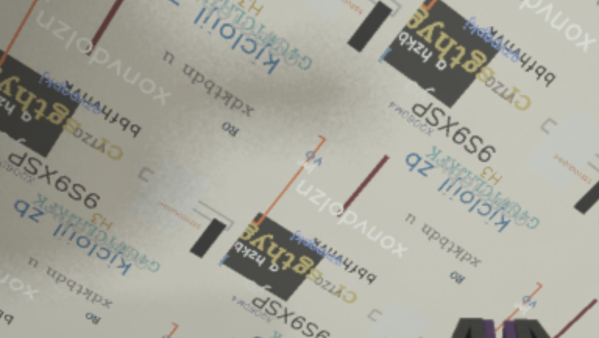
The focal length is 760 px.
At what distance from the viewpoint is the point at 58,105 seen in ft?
0.544

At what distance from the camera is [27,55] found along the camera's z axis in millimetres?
162

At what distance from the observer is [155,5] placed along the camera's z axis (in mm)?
154

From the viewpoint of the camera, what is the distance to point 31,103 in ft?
0.546

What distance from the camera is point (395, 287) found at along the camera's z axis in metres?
0.176

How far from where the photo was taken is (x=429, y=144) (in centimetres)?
15.9

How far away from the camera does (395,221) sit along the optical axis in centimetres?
16.8

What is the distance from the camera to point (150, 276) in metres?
0.182

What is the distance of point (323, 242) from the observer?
0.173 meters
